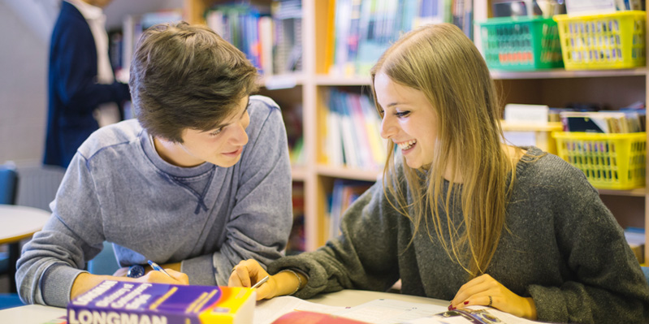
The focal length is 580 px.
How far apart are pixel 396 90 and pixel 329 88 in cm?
135

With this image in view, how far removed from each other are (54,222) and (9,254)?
3.54ft

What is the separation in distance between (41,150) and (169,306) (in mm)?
3032

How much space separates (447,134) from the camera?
1.09 metres

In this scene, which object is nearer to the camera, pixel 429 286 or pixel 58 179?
pixel 429 286

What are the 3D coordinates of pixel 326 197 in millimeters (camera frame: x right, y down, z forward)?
(11, 154, 2527)

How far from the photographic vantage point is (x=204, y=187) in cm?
128

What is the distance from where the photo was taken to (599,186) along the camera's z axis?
5.49 feet

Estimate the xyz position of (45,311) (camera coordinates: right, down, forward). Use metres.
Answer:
(-0.50, 0.27, 1.05)

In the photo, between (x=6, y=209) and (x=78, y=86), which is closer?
(x=6, y=209)

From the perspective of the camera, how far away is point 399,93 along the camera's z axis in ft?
3.59

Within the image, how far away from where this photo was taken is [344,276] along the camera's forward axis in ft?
3.98

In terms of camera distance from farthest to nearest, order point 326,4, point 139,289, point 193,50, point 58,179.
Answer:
point 58,179, point 326,4, point 193,50, point 139,289

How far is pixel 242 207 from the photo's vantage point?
1.27m

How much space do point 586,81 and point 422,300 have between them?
4.17 feet

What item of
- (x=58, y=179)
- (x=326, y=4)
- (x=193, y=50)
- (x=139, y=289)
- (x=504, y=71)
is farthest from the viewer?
(x=58, y=179)

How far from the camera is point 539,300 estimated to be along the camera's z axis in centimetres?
101

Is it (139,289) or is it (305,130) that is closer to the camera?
(139,289)

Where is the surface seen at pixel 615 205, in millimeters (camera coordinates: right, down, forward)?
(1001, 151, 2014)

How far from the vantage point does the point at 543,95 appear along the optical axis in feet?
6.95

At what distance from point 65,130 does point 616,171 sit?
2.13 m

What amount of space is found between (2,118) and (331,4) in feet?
6.55

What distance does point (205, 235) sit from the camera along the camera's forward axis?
1.30m
